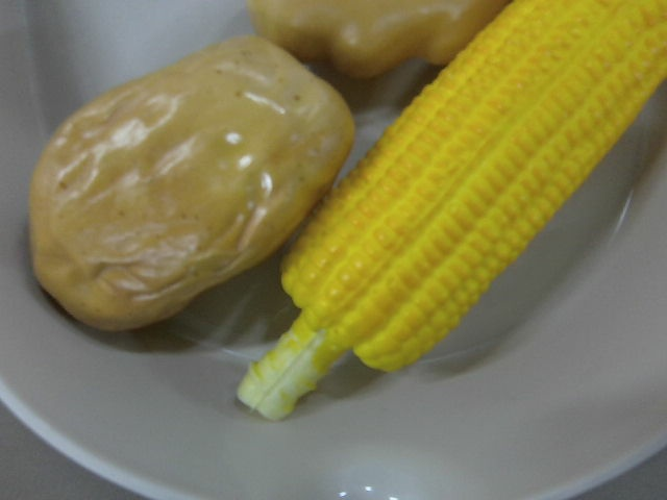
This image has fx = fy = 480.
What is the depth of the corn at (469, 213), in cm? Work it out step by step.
True size ≈ 4.7 cm
Edge pixels: (383, 137), (517, 256)
Size in pixels = √((517 - 383)² + (256 - 137)²) = 179 px
Distance from the camera = focal length · true size / size in pixels = 480 · 4.7 / 179 = 12.6 cm
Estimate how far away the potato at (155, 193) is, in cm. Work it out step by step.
True size ≈ 8.7 cm
Edge pixels: (34, 267), (331, 87)
Size in pixels = √((331 - 34)² + (267 - 87)²) = 347 px
Distance from the camera = focal length · true size / size in pixels = 480 · 8.7 / 347 = 12.0 cm
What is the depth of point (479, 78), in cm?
12.5
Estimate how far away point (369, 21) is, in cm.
13.1
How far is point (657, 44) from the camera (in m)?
0.122
